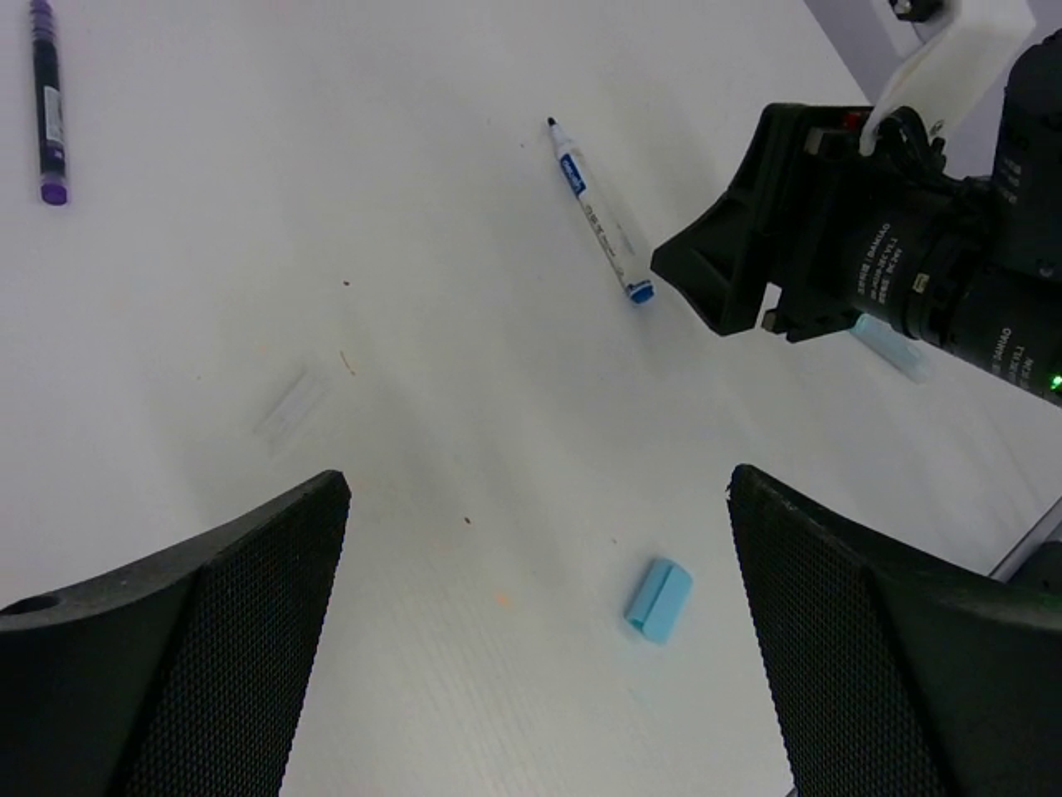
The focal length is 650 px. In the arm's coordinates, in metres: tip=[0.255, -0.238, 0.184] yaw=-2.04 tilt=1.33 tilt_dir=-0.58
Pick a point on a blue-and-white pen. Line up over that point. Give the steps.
Blue-and-white pen: at (633, 273)
Spot straight below the gripper: (382, 586)
Gap right in the picture ≈ 0.141 m
Gap up in the picture ≈ 0.204 m
Picture right, in the arm's axes = (cos(yaw), sin(yaw)) = (cos(-2.04), sin(-2.04)) = (-0.452, -0.892)
Picture up, in the arm's axes = (-sin(yaw), cos(yaw)) = (0.892, -0.452)
Move = gap right × picture right + gap up × picture up = 0.141 × (-0.452, -0.892) + 0.204 × (0.892, -0.452) = (0.118, -0.218) m
Target = tip + move = (0.255, -0.238) + (0.118, -0.218) = (0.373, -0.456) m
Length of the move = √(0.118² + (-0.218)²) = 0.248 m
Already lined up (within 0.02 m)? 0.248 ≥ 0.02, so no
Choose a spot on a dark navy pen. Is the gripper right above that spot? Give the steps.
Dark navy pen: at (45, 57)
Spot straight below the gripper: (382, 586)
Gap right in the picture ≈ -0.185 m
Gap up in the picture ≈ 0.232 m
Picture right, in the arm's axes = (cos(yaw), sin(yaw)) = (cos(-2.04), sin(-2.04)) = (-0.452, -0.892)
Picture up, in the arm's axes = (-sin(yaw), cos(yaw)) = (0.892, -0.452)
Move = gap right × picture right + gap up × picture up = -0.185 × (-0.452, -0.892) + 0.232 × (0.892, -0.452) = (0.291, 0.060) m
Target = tip + move = (0.255, -0.238) + (0.291, 0.060) = (0.546, -0.178) m
Length of the move = √(0.291² + 0.060²) = 0.297 m
Lined up (within 0.02 m)? 0.297 ≥ 0.02, so no
